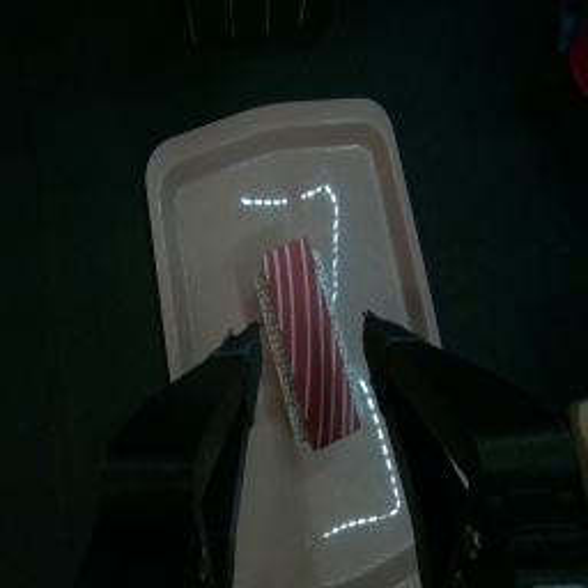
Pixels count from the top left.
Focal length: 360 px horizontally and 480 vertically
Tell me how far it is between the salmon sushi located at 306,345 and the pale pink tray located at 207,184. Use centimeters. 9.9 centimeters
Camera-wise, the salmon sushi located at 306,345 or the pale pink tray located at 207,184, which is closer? the salmon sushi
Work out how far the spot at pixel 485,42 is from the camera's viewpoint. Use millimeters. 266 millimeters
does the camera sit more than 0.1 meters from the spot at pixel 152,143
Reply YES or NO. YES
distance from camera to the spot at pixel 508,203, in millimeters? 247 millimeters
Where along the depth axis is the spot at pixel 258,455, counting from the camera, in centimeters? 19.6 centimeters
